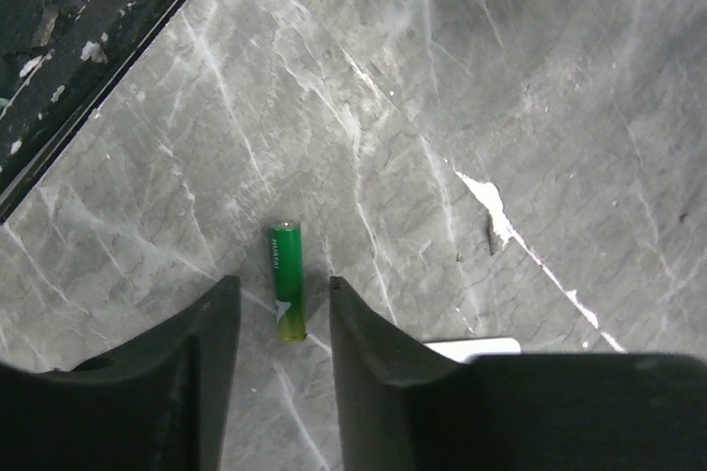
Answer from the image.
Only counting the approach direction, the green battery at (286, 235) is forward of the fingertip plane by 7 millimetres.
